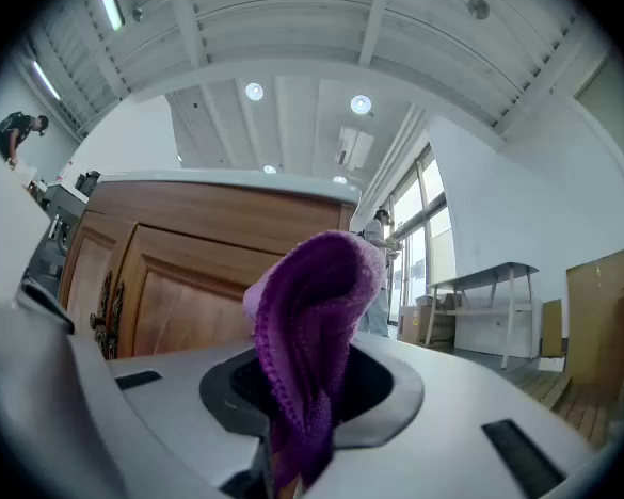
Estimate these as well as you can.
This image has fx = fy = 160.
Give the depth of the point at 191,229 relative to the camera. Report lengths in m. 0.164 m
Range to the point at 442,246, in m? 2.529 m
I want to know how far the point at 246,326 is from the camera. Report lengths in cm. 14.2 cm
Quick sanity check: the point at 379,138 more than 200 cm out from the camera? Yes
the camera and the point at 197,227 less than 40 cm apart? Yes
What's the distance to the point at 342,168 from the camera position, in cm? 518.9 cm
